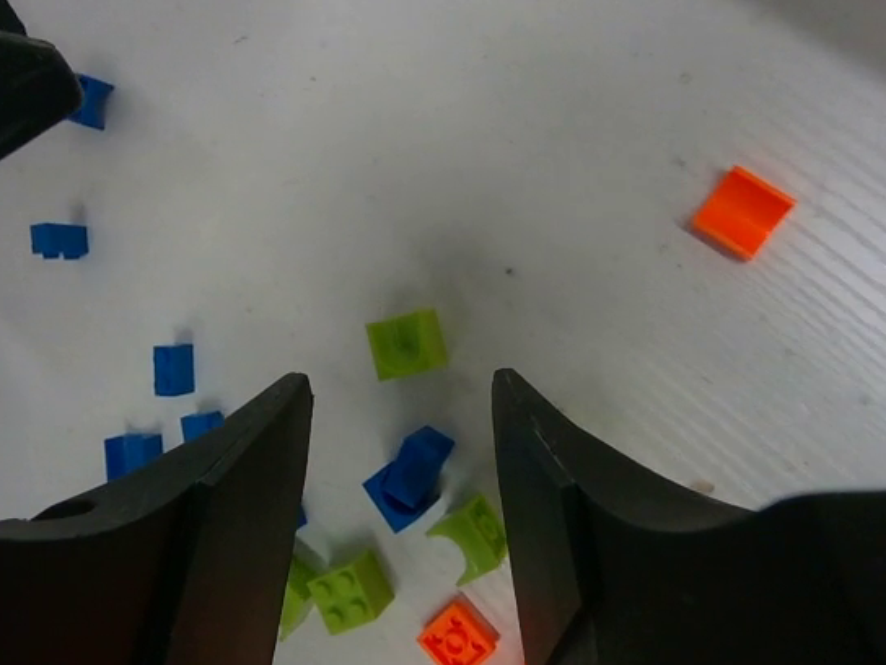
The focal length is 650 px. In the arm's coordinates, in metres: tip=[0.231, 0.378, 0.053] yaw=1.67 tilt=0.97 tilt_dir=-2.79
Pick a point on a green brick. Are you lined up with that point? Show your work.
Green brick: at (407, 344)
Going straight down, the gripper lands at: (440, 376)
Error right in the image ≈ -0.006 m
Error up in the image ≈ 0.009 m
Image right, in the arm's axes = (cos(yaw), sin(yaw)) = (cos(1.67), sin(1.67)) = (-0.099, 0.995)
Image up, in the arm's axes = (-sin(yaw), cos(yaw)) = (-0.995, -0.099)
Move = error right × image right + error up × image up = -0.006 × (-0.099, 0.995) + 0.009 × (-0.995, -0.099) = (-0.008, -0.007) m
New position = tip + move = (0.231, 0.378) + (-0.008, -0.007) = (0.223, 0.371) m
Length of the move = √((-0.008)² + (-0.007)²) = 0.011 m
Lined up (within 0.02 m)? 0.011 < 0.02, so yes
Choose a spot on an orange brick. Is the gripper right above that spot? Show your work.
Orange brick: at (743, 211)
Going straight down, the gripper lands at: (440, 376)
Error right in the image ≈ 0.076 m
Error up in the image ≈ 0.039 m
Image right, in the arm's axes = (cos(yaw), sin(yaw)) = (cos(1.67), sin(1.67)) = (-0.099, 0.995)
Image up, in the arm's axes = (-sin(yaw), cos(yaw)) = (-0.995, -0.099)
Move = error right × image right + error up × image up = 0.076 × (-0.099, 0.995) + 0.039 × (-0.995, -0.099) = (-0.046, 0.072) m
New position = tip + move = (0.231, 0.378) + (-0.046, 0.072) = (0.185, 0.450) m
Length of the move = √((-0.046)² + 0.072²) = 0.085 m
Lined up (within 0.02 m)? 0.085 ≥ 0.02, so no
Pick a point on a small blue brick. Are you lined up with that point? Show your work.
Small blue brick: at (171, 361)
Going straight down, the gripper lands at: (440, 376)
Error right in the image ≈ -0.085 m
Error up in the image ≈ 0.004 m
Image right, in the arm's axes = (cos(yaw), sin(yaw)) = (cos(1.67), sin(1.67)) = (-0.099, 0.995)
Image up, in the arm's axes = (-sin(yaw), cos(yaw)) = (-0.995, -0.099)
Move = error right × image right + error up × image up = -0.085 × (-0.099, 0.995) + 0.004 × (-0.995, -0.099) = (0.004, -0.085) m
New position = tip + move = (0.231, 0.378) + (0.004, -0.085) = (0.235, 0.293) m
Length of the move = √(0.004² + (-0.085)²) = 0.085 m
Lined up (within 0.02 m)? 0.085 ≥ 0.02, so no
